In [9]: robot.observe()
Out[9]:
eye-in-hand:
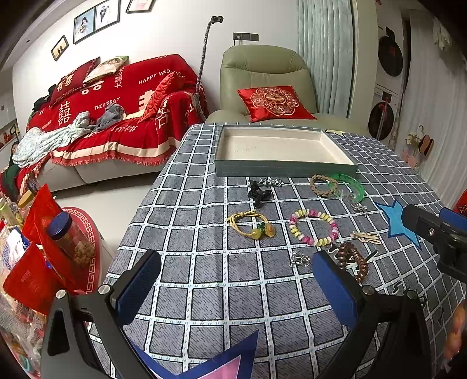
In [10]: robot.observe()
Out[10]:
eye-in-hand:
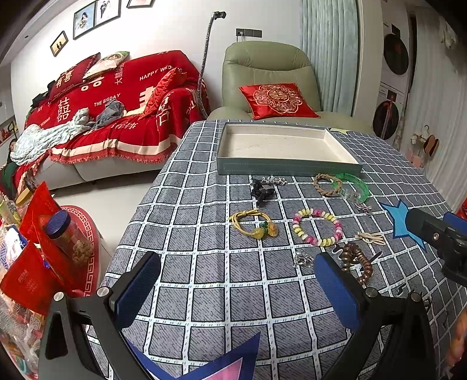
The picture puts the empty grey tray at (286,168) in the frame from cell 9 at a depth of 31.4cm.
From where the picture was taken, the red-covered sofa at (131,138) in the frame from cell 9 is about 92.3cm away.
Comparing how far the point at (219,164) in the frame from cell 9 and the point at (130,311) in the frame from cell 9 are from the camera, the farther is the point at (219,164) in the frame from cell 9.
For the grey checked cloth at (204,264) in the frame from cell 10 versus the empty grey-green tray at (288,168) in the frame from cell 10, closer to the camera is the grey checked cloth.
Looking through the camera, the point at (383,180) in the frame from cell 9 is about 32.8cm away.
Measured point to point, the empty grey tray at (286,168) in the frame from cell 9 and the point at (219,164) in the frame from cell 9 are 12.0cm apart.
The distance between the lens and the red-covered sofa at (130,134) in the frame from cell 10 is 95.1cm.
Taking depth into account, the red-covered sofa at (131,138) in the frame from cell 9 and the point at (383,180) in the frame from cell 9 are 120.3cm apart.
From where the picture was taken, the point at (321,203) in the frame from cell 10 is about 26.6cm away.
